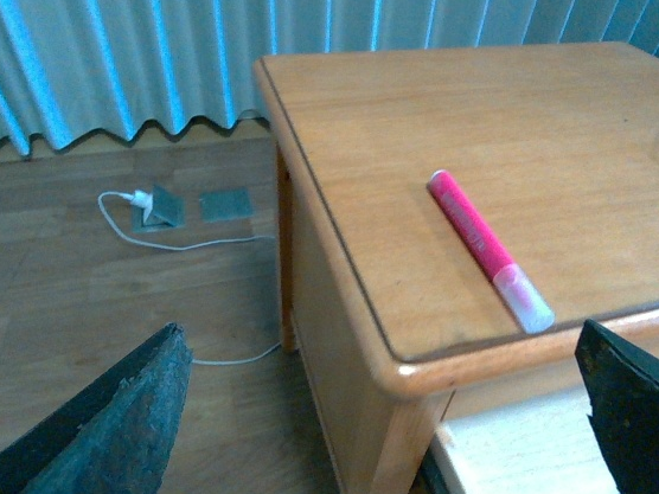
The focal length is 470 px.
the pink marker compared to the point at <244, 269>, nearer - the pink marker
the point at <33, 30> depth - 1.171 metres
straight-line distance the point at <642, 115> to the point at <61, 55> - 1.336 metres
